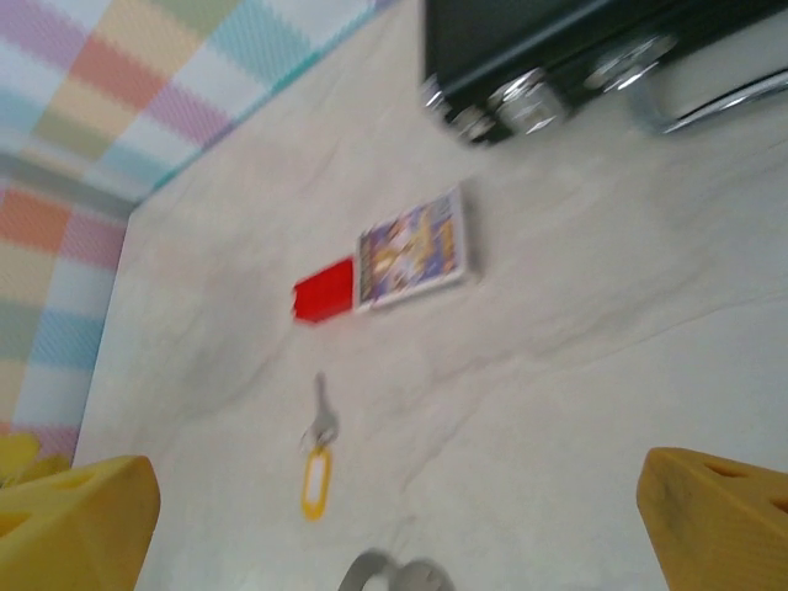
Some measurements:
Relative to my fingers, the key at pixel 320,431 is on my left.
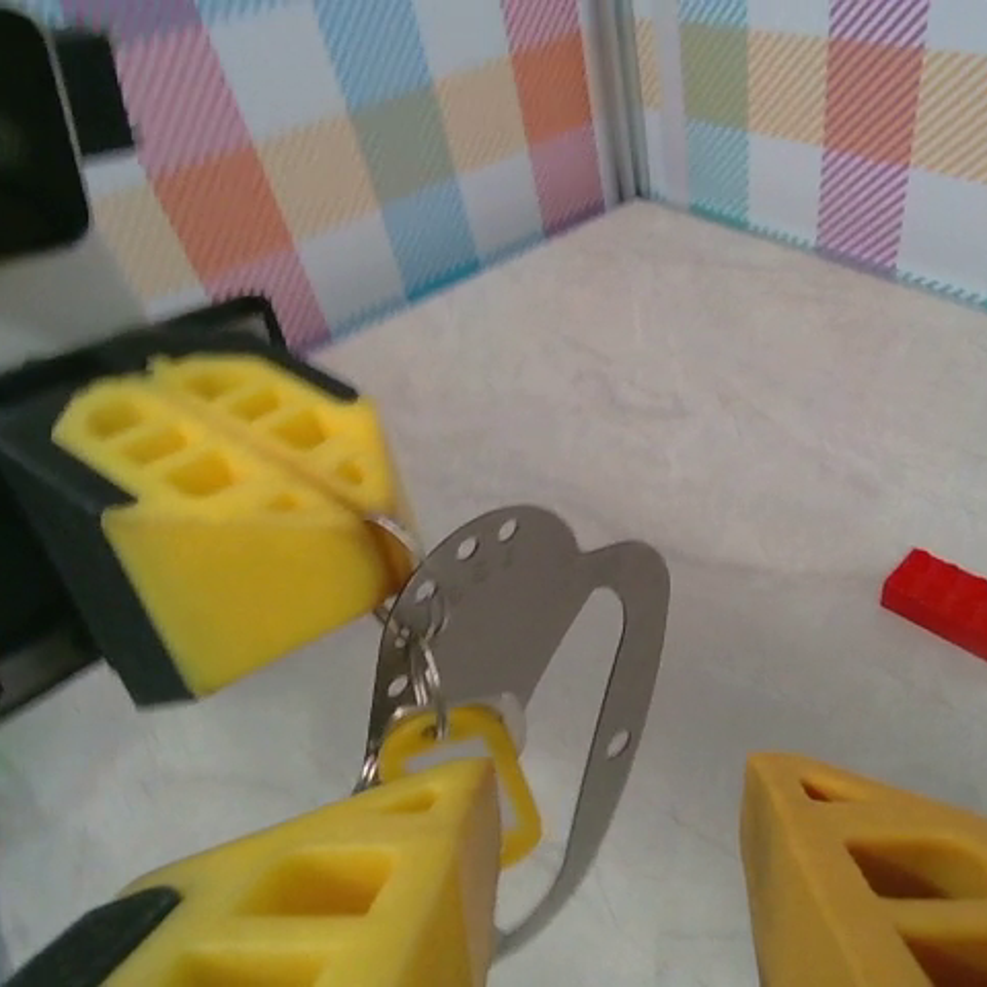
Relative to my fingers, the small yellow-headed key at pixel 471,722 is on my left.
